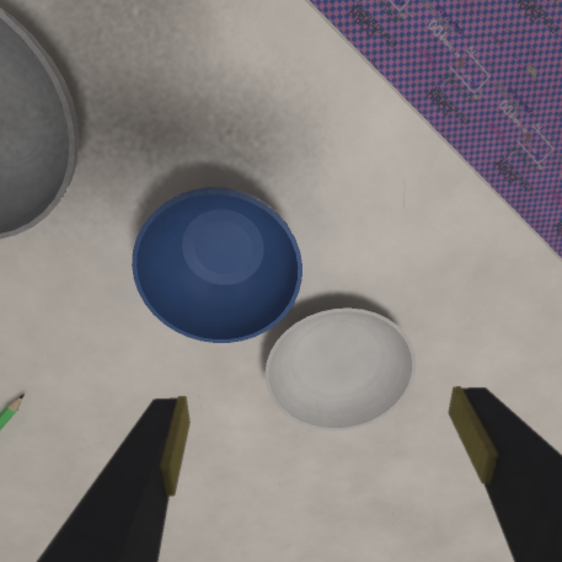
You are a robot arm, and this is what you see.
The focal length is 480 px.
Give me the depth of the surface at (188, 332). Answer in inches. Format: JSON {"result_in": 12.9}
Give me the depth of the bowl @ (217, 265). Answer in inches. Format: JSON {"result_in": 13.7}
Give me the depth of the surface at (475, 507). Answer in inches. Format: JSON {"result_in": 18.9}
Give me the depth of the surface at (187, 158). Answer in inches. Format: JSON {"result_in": 12.5}
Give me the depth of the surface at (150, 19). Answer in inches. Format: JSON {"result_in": 11.1}
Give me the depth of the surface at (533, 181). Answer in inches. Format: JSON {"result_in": 50.1}
